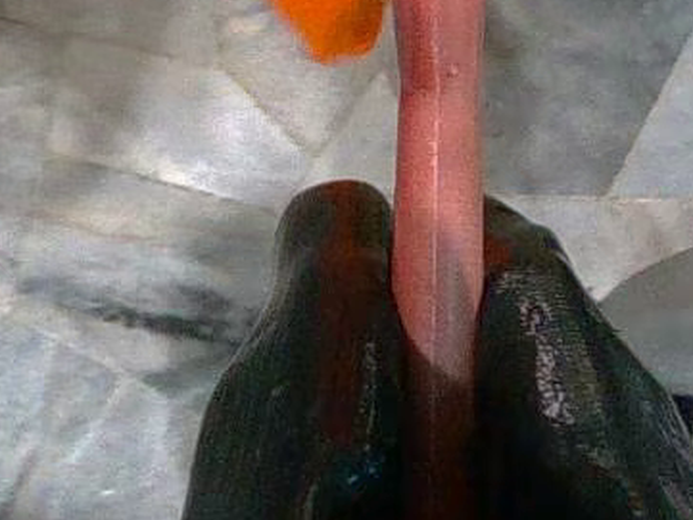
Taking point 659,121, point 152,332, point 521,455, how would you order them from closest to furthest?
point 521,455
point 152,332
point 659,121

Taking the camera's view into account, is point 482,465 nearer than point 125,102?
Yes

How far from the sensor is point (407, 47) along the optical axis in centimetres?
7.2

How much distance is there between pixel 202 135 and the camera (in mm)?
857

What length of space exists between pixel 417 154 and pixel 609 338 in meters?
0.024

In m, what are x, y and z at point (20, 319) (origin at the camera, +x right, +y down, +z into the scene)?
(-0.319, 0.056, 0.769)

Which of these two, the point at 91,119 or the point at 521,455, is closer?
the point at 521,455

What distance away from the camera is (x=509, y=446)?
6.3 centimetres

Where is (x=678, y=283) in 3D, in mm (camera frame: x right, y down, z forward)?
(165, 11, 386)

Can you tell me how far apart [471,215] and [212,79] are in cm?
85.0

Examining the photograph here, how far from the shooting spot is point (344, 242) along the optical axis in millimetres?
77

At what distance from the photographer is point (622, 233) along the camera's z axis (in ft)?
2.924

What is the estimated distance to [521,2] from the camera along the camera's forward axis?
990 millimetres

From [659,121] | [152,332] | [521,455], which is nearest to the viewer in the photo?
[521,455]

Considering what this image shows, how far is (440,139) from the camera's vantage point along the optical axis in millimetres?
72

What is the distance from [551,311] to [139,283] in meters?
0.766

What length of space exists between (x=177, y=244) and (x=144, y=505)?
0.831 feet

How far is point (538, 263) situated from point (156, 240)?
2.531ft

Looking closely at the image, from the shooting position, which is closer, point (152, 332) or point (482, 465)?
point (482, 465)

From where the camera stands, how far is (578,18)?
995 mm

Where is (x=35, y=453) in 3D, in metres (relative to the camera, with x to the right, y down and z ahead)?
(-0.288, 0.178, 0.742)

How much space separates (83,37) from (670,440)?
2.983 ft

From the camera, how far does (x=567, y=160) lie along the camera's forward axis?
2.984 ft
